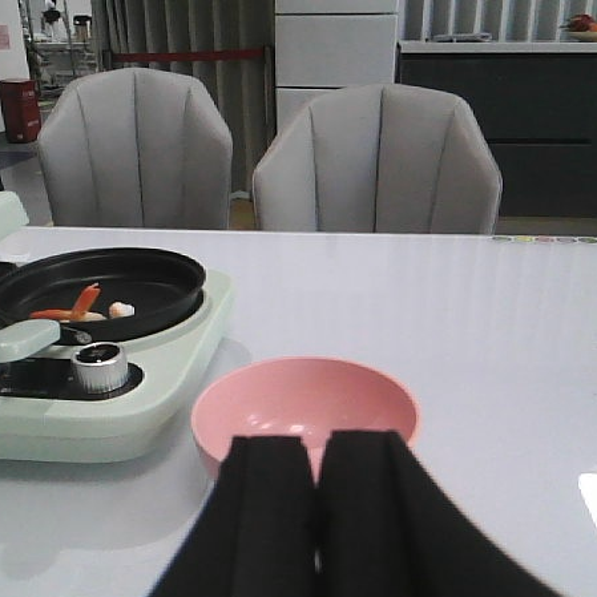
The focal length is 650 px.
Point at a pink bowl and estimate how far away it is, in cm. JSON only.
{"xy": [306, 398], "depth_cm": 41.7}
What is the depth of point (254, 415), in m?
0.41
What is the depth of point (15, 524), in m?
0.38
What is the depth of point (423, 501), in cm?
8.7
